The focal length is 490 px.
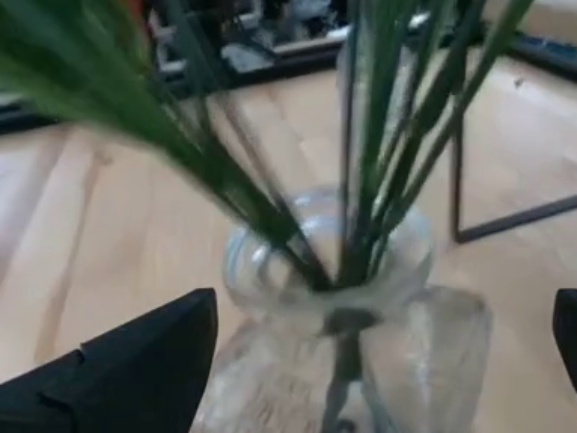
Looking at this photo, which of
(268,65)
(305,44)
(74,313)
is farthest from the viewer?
(305,44)

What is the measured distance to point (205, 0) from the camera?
596 millimetres

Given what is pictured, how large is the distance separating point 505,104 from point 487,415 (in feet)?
1.189

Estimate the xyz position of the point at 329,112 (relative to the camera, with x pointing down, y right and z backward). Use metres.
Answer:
(-0.111, 0.045, -0.526)

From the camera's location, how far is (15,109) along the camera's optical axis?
2.064 feet

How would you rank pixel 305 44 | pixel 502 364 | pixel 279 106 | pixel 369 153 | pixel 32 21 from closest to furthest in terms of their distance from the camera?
1. pixel 32 21
2. pixel 369 153
3. pixel 502 364
4. pixel 279 106
5. pixel 305 44

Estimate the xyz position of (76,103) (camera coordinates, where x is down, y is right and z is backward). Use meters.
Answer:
(-0.016, -0.030, -0.074)

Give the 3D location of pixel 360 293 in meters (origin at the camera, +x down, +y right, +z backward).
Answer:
(0.016, 0.015, -0.099)

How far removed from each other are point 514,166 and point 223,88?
1.289 feet

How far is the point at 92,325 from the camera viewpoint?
0.967 feet

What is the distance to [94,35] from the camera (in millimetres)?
74

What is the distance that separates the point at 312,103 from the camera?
0.556m

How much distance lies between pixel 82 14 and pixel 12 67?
1.3 cm

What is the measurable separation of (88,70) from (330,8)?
224.6 cm

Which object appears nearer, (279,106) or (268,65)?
(279,106)

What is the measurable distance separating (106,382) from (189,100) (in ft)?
1.953

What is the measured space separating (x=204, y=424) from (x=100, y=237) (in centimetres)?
28.8

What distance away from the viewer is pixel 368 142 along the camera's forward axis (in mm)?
92

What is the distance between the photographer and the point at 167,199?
413mm

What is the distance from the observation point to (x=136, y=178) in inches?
18.00

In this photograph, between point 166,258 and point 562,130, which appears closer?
point 166,258

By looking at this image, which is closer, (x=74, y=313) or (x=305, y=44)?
(x=74, y=313)

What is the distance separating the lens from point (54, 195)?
0.452 m
